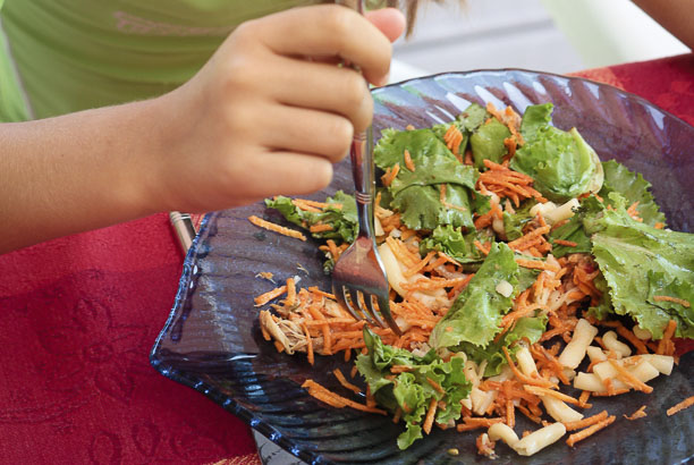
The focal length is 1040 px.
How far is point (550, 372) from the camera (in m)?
0.496
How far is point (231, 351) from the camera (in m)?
0.490
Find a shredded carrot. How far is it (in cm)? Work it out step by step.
Position in the image: (336, 398)
Endpoints: (302, 386), (386, 414)
Size in pixels = sqrt((386 - 302)^2 + (414 - 386)^2) = 89 px
Real size ≈ 4.1 cm
Distance from the camera = focal length * real size / size in pixels = 1040 * 4.1 / 89 = 47.9 cm
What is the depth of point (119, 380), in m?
0.514
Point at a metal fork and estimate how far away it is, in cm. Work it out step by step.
Position in the image: (364, 253)
Endpoints: (360, 133), (371, 323)
Size in pixels = sqrt((371 - 360)^2 + (323 - 133)^2) = 190 px
Real size ≈ 9.0 cm
Distance from the camera = focal length * real size / size in pixels = 1040 * 9.0 / 190 = 49.3 cm
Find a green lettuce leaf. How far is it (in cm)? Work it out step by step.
Position in the image: (412, 383)
Endpoints: (360, 355), (459, 411)
Size in pixels = sqrt((459 - 360)^2 + (411 - 355)^2) = 114 px
Real size ≈ 5.1 cm
Distance from the camera = focal length * real size / size in pixels = 1040 * 5.1 / 114 = 46.5 cm
